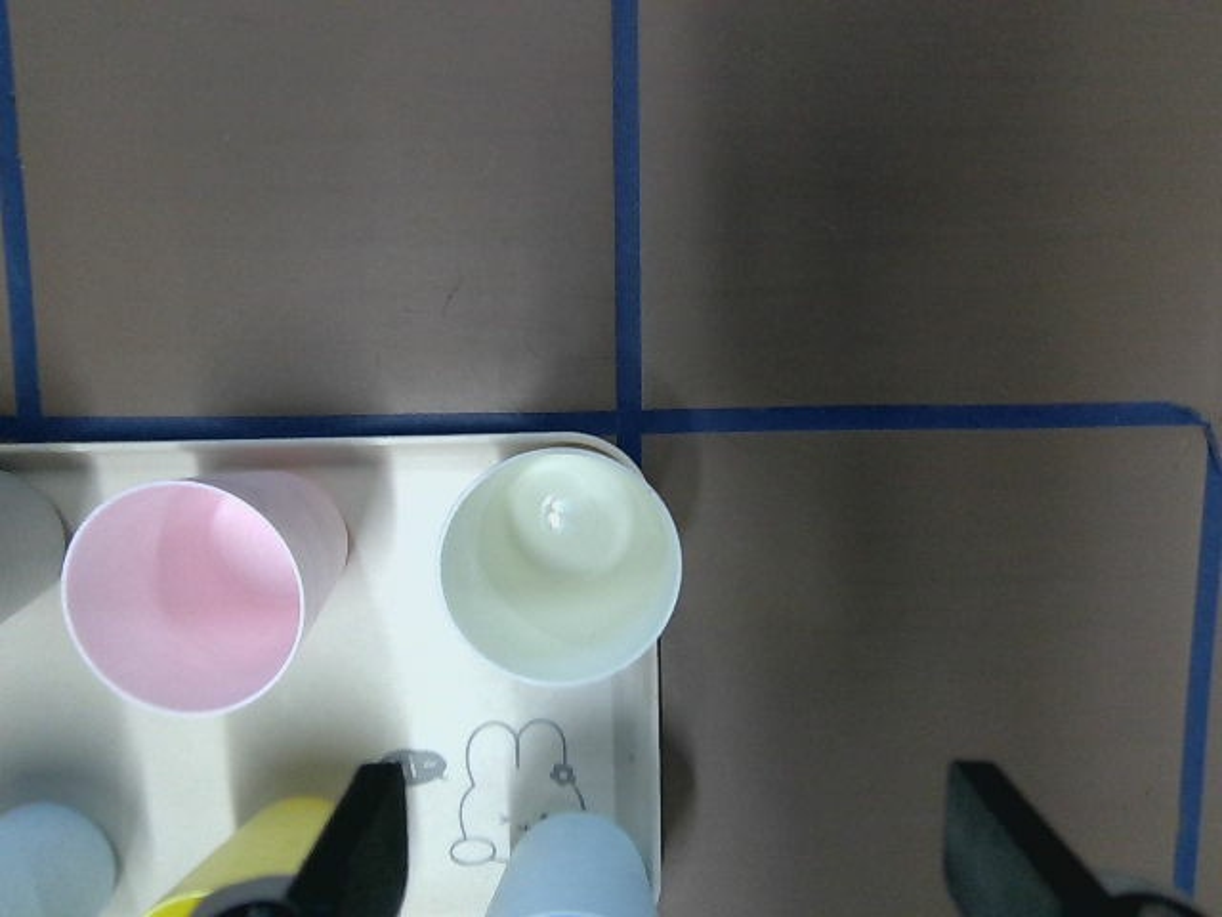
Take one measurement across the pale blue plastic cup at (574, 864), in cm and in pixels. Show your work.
Physical span ≈ 5.4 cm
Opposite edges: (508, 864), (642, 864)
Apparent span = 642 - 508 = 134 px
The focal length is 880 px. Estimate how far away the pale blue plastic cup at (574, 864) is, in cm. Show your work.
Distance from the camera = focal length · physical span / apparent span = 880 · 5.4 / 134 = 35.5 cm
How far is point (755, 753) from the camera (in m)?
0.368
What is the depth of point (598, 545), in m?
0.352
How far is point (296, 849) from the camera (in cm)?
32.3
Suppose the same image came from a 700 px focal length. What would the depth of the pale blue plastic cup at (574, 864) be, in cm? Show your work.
Distance from the camera = focal length · physical span / apparent span = 700 · 5.4 / 134 = 28.2 cm
